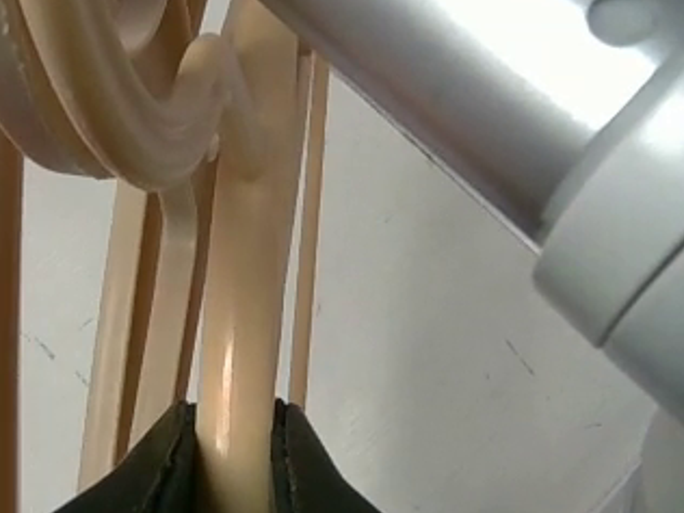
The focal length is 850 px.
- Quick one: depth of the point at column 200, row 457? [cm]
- 12.0 cm
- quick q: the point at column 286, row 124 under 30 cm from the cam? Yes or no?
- yes
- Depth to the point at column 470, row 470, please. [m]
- 0.491 m
